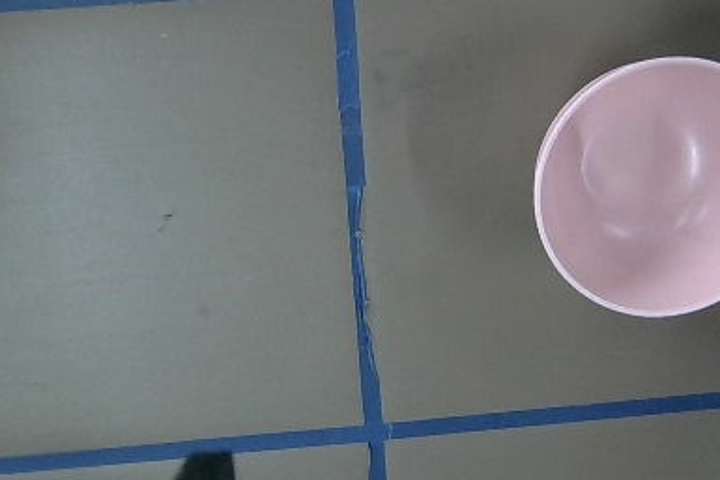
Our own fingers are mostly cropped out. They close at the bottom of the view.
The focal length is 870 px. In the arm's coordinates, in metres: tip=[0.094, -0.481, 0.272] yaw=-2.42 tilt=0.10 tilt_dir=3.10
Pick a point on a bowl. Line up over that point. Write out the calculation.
Bowl: at (670, 165)
Going straight down, the gripper lands at: (416, 175)
Gap right in the picture ≈ 0.125 m
Gap up in the picture ≈ 0.002 m
Picture right, in the arm's axes = (cos(yaw), sin(yaw)) = (cos(-2.42), sin(-2.42)) = (-0.751, -0.661)
Picture up, in the arm's axes = (-sin(yaw), cos(yaw)) = (0.661, -0.751)
Move = gap right * picture right + gap up * picture up = 0.125 * (-0.751, -0.661) + 0.002 * (0.661, -0.751) = (-0.093, -0.084) m
Target = tip + move = (0.094, -0.481) + (-0.093, -0.084) = (0.001, -0.565) m
Length of the move = sqrt((-0.093)^2 + (-0.084)^2) = 0.125 m
Lined up before moving (within 0.02 m)? 0.125 >= 0.02, so no
